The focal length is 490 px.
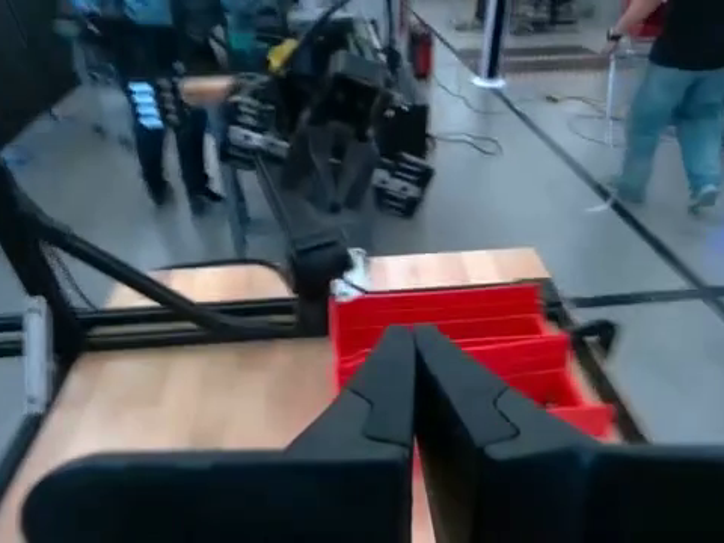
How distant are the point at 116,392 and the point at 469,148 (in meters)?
3.149

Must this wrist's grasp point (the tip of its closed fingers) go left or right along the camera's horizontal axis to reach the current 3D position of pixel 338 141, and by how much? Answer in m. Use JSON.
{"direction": "left", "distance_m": 0.031}

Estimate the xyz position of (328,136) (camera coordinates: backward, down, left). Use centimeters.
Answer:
(-40.8, -11.2, 2.8)

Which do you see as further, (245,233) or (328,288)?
(245,233)

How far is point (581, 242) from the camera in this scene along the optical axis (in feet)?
8.148

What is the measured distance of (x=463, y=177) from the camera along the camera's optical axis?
3.087 m

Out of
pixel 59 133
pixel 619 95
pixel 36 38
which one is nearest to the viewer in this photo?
pixel 36 38

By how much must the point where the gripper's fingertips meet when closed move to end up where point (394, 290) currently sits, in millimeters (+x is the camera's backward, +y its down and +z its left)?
(-703, 13, -42)

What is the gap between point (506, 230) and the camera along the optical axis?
2.585 m

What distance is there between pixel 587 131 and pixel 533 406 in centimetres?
408.9

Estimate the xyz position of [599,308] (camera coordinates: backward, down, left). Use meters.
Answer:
(-2.085, 0.157, -1.012)

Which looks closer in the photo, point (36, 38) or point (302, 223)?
point (302, 223)

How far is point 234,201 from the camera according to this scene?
205.1cm

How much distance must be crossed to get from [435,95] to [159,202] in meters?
2.703

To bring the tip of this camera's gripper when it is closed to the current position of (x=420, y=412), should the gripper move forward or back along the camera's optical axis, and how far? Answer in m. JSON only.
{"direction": "back", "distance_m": 0.022}

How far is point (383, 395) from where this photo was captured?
72 mm

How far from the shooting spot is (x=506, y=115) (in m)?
3.959

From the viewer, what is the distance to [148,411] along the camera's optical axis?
0.641m

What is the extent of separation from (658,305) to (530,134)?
1.926 metres

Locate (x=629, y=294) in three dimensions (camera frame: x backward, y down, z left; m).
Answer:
(-2.134, 0.102, -1.169)

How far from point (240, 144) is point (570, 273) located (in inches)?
84.59

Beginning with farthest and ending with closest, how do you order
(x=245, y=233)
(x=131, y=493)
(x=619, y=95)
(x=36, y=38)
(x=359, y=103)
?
1. (x=619, y=95)
2. (x=36, y=38)
3. (x=245, y=233)
4. (x=359, y=103)
5. (x=131, y=493)

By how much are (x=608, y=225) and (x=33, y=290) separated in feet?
8.639

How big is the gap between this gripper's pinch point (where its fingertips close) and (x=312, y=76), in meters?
0.386

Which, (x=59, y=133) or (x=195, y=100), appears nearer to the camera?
(x=195, y=100)

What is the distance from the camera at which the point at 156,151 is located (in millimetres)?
2375

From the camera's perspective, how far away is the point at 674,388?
1.719m
